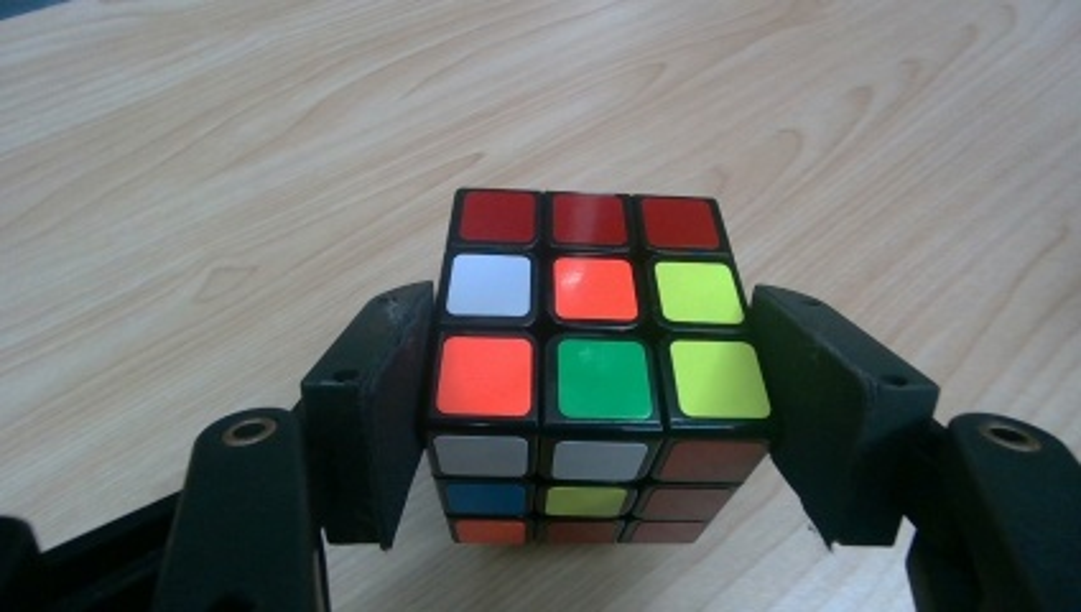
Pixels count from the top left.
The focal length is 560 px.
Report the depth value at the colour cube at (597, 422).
~8.5 cm

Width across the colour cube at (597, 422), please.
~5.4 cm

